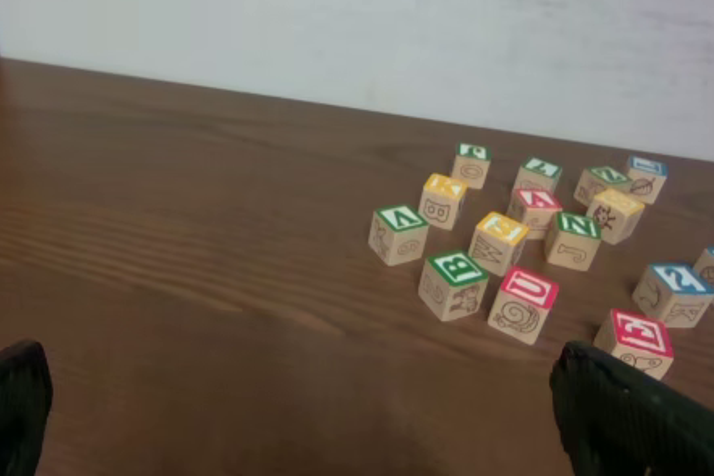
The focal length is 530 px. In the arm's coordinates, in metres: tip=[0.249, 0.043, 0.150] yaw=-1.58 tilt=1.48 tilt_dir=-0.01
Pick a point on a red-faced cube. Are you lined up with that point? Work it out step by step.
Red-faced cube: at (634, 339)
Spot straight below the gripper: below the picture
Gap right in the picture ~ 0.200 m
Gap up in the picture ~ 0.141 m
Picture right, in the arm's axes = (cos(yaw), sin(yaw)) = (cos(-1.58), sin(-1.58)) = (-0.009, -1.000)
Picture up, in the arm's axes = (-sin(yaw), cos(yaw)) = (1.000, -0.009)
Move = gap right * picture right + gap up * picture up = 0.200 * (-0.009, -1.000) + 0.141 * (1.000, -0.009) = (0.139, -0.201) m
Goal = tip + move = (0.249, 0.043) + (0.139, -0.201) = (0.388, -0.158) m
Distance to move = sqrt(0.139**2 + (-0.201)**2) = 0.244 m
Lined up (within 0.02 m)? 0.244 >= 0.02, so no
